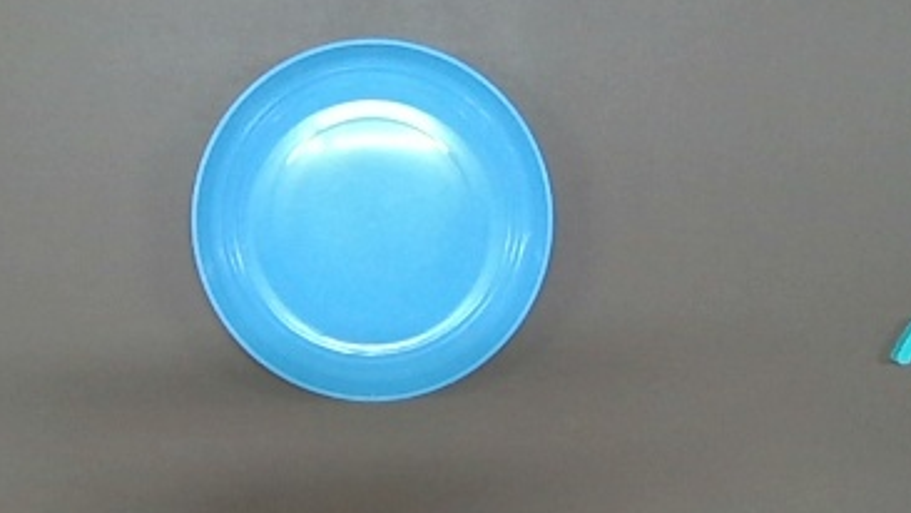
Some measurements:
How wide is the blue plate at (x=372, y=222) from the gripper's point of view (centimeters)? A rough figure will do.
Close to 20 centimeters.
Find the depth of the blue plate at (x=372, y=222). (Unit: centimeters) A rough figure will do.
That's 55 centimeters.
